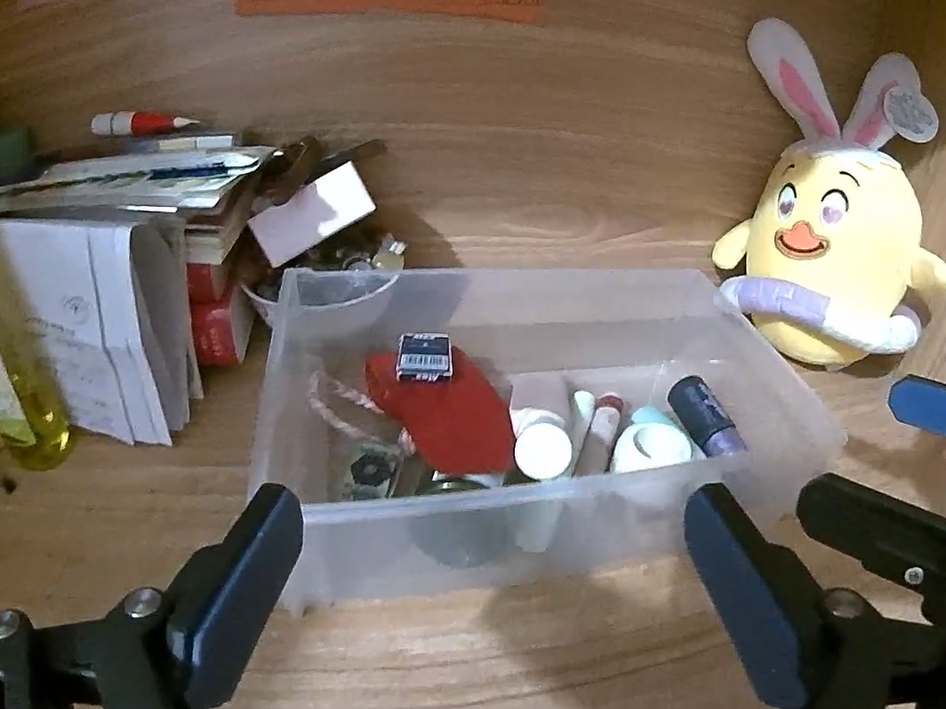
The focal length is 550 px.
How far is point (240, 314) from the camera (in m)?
0.315
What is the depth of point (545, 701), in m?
0.183
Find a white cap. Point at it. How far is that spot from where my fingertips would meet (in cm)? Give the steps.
Where the fingertips would meet: at (489, 485), depth ≈ 13.1 cm
White cap: at (541, 450), depth ≈ 20.0 cm
Ahead = object depth - fingertip depth = 20.0 - 13.1 = 6.9 cm
Right of the fingertips ≈ 1.9 cm
Down from the fingertips ≈ 0.5 cm
Straight-line distance = √(ahead² + right² + down²) = √(6.9² + 1.9² + 0.5²) = 7.2 cm
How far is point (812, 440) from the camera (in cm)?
21.6
